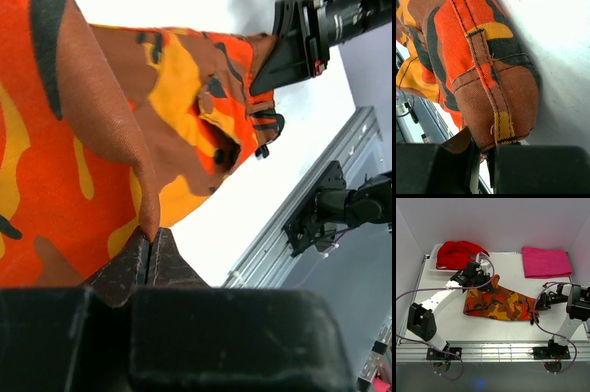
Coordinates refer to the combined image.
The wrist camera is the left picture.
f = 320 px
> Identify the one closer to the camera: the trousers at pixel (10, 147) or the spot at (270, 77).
Of the trousers at pixel (10, 147) and the spot at (270, 77), nearest the camera position is the trousers at pixel (10, 147).
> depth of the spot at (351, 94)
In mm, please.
From where the picture was taken, the spot at (351, 94) is about 743 millimeters away.
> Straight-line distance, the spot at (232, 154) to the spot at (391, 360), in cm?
A straight line from the spot at (232, 154) to the spot at (391, 360) would be 78.8 centimeters long.
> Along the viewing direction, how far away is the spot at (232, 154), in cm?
Seen from the camera, the spot at (232, 154) lies at a depth of 41.7 centimeters.
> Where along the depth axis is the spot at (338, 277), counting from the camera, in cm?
The estimated depth of the spot at (338, 277) from the camera is 69.8 centimeters.
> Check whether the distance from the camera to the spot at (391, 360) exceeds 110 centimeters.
no
